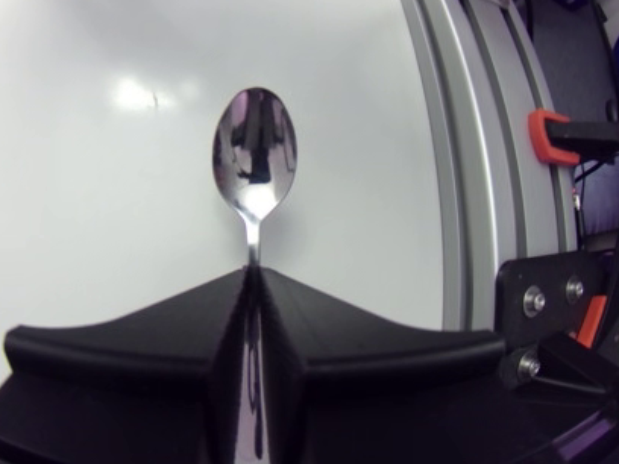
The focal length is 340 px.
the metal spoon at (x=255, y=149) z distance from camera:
0.111 m
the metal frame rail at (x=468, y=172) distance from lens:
0.153 m
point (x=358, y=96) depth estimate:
0.170 m
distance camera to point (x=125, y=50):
0.139 m
